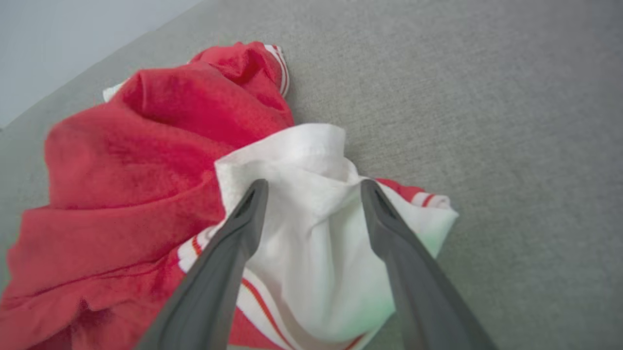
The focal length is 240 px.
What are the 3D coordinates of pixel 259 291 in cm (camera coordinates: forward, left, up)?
(10.3, 2.2, -5.2)

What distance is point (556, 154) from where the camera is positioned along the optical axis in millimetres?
111

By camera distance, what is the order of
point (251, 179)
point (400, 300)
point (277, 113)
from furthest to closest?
point (277, 113), point (251, 179), point (400, 300)

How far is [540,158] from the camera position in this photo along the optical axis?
0.113 m

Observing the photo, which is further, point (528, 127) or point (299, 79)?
point (299, 79)

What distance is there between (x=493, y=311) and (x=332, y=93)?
5.84 inches

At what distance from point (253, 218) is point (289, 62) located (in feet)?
0.487

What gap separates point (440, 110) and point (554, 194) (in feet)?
0.224

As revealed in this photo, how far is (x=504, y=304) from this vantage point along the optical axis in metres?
0.099

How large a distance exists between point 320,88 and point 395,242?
0.127 metres

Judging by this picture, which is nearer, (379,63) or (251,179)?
(251,179)

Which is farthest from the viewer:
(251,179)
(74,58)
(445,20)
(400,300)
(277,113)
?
(74,58)

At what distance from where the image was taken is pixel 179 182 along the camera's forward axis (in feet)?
0.394

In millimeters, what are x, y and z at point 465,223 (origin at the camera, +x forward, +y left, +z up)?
(114, -76, -25)

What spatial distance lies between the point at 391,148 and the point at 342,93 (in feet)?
0.176

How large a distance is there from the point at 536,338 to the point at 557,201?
0.061m

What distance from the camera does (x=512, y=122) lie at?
0.123m

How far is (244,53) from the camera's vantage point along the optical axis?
0.149 meters

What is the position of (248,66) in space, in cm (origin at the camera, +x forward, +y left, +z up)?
(15.0, 3.9, 6.7)

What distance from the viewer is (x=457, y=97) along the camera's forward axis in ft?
0.449

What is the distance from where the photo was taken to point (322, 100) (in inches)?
6.50

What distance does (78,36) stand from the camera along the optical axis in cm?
50.8

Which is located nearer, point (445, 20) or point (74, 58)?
point (445, 20)
